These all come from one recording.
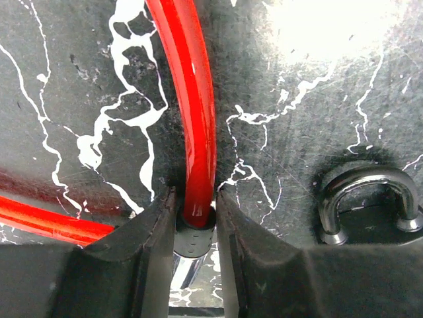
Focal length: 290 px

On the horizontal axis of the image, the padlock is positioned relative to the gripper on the right.
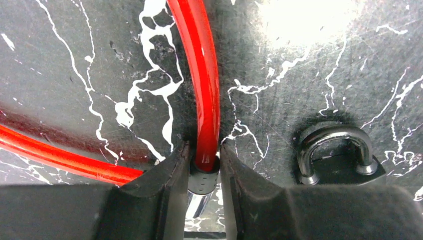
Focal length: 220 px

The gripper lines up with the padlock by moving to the right.
